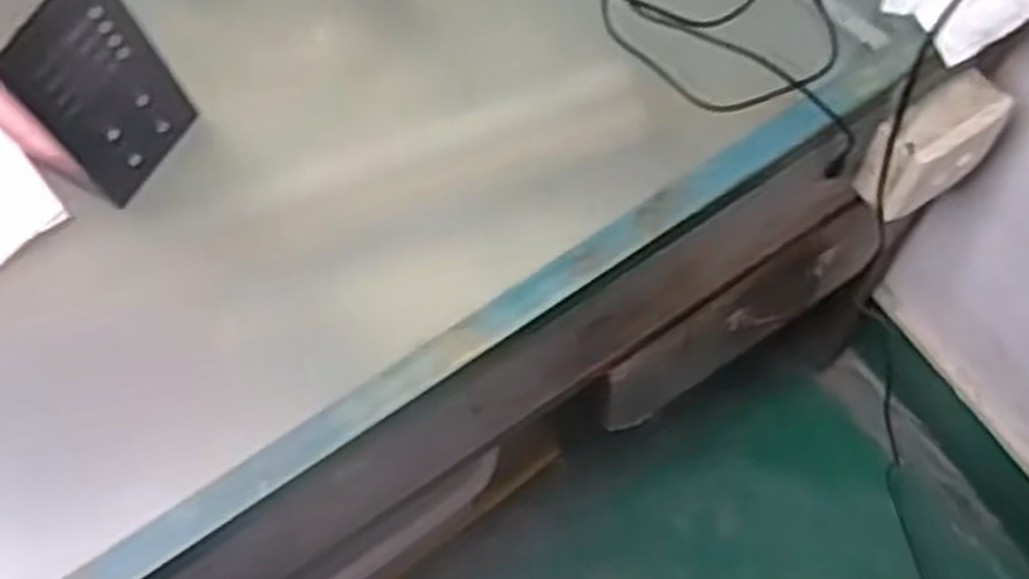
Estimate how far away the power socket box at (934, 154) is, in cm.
75.8
